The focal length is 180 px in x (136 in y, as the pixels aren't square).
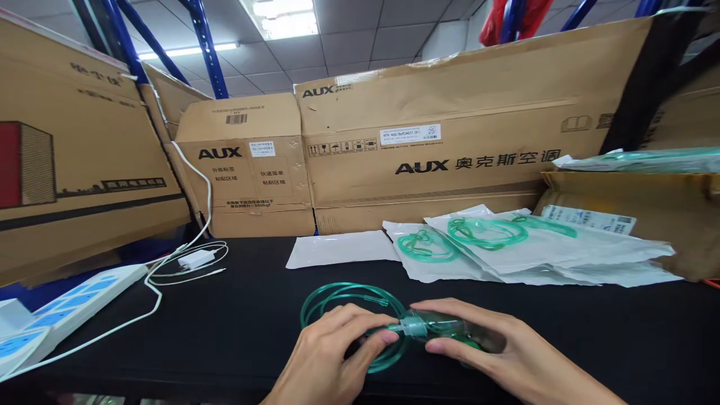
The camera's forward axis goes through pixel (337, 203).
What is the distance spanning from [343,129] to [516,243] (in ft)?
1.62

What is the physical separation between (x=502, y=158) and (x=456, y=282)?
40.3 centimetres

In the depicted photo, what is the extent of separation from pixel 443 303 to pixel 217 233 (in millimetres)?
631

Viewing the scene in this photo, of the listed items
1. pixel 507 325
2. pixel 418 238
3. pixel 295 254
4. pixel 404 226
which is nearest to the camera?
pixel 507 325

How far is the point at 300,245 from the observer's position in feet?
1.53

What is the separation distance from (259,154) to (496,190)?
2.135ft

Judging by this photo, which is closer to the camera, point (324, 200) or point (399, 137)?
point (399, 137)

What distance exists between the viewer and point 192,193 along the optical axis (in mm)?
540

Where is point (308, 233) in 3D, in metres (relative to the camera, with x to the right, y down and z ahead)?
(-0.089, 0.123, 0.553)

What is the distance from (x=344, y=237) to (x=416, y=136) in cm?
39.0

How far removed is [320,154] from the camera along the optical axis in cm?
47.4

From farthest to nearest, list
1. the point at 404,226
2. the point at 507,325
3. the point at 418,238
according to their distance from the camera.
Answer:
the point at 404,226, the point at 418,238, the point at 507,325

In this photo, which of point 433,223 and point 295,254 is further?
point 433,223

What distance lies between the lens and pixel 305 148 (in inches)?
18.70

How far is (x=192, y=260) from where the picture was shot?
0.41 metres

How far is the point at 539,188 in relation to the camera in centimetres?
48.4

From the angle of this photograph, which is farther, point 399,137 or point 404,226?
point 404,226

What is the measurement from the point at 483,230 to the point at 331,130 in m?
0.48

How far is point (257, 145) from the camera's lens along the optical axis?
47.2 cm

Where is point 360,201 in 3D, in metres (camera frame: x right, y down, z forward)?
(0.065, -0.009, 0.479)

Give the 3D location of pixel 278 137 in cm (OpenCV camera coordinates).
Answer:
(-15.4, -22.8, 46.6)

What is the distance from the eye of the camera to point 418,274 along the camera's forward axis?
313mm

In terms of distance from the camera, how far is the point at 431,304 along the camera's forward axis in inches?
7.83
